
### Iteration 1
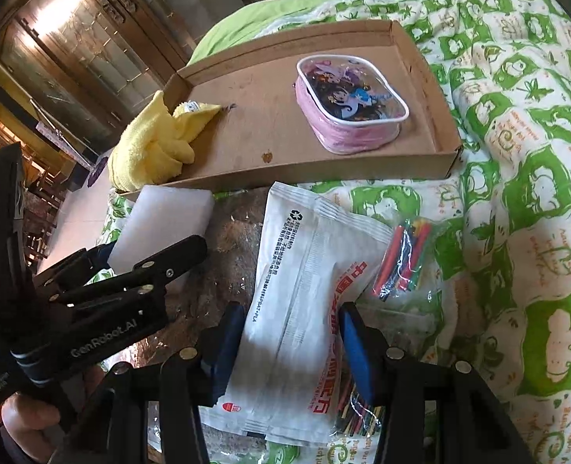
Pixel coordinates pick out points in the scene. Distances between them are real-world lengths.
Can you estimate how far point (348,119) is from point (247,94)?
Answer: About 14.3 cm
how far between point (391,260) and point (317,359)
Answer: About 6.7 cm
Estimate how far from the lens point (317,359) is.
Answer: About 9.1 cm

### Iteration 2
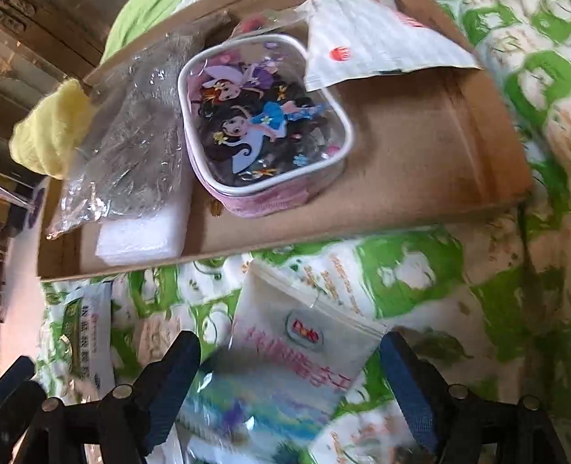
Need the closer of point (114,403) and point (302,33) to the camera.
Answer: Point (114,403)

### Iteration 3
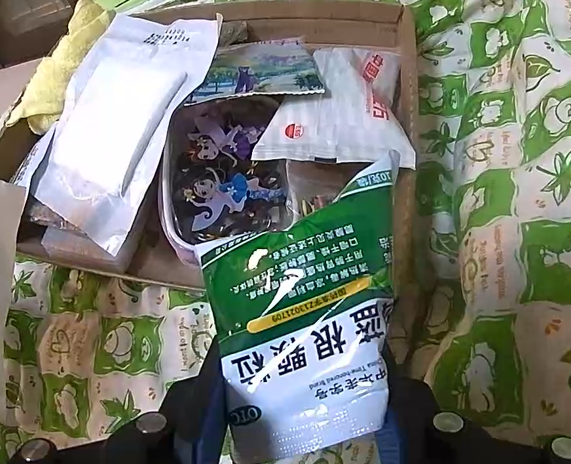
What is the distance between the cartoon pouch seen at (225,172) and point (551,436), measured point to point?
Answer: About 18.3 cm
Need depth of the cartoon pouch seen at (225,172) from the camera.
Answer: About 20.6 cm
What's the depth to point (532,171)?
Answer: About 14.3 cm
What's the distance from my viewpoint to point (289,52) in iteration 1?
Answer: About 23.3 cm
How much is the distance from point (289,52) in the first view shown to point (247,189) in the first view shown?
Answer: About 19.8 cm
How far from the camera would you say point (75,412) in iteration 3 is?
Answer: About 19.1 cm
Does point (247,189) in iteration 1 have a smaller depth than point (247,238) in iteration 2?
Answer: No
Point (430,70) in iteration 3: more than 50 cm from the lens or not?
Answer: No
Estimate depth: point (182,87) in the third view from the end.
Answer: About 27.6 cm
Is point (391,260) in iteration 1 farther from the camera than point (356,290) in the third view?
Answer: Yes
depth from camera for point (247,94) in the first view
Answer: About 23.2 cm
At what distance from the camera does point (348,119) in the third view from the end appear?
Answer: About 14.5 cm
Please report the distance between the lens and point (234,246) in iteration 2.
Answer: About 13.4 cm
